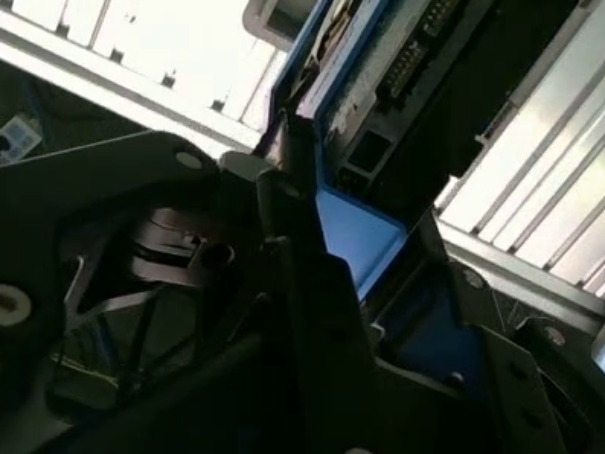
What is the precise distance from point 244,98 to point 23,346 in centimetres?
40.4

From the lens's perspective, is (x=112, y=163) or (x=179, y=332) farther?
(x=179, y=332)

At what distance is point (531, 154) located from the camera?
47.9 cm

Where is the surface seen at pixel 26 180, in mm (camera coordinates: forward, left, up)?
(86, 39, 7)

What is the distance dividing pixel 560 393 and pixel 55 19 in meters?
0.419

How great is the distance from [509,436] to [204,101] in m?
0.405

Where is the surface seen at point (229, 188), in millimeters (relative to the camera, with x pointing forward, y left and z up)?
(115, 14, 7)

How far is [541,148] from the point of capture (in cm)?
47.6

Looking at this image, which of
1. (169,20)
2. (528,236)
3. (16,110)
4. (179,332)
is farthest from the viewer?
(179,332)

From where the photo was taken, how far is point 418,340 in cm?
12.1

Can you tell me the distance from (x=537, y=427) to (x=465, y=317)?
2.8cm

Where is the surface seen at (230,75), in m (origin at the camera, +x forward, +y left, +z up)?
(0.444, 0.053, 0.112)

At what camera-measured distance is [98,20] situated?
0.423 meters

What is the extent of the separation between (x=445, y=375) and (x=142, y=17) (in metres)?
0.384

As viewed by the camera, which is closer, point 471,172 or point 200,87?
point 200,87

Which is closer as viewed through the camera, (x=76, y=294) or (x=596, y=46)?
(x=76, y=294)

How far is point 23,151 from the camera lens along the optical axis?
1355 millimetres

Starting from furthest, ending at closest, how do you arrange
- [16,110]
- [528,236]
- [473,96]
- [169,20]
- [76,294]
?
[16,110] → [528,236] → [169,20] → [473,96] → [76,294]

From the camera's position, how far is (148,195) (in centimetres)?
9.7

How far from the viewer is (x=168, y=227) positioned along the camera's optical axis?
10.4 cm

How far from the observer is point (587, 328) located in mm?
571

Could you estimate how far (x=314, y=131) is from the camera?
0.477ft

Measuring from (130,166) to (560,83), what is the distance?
425 mm
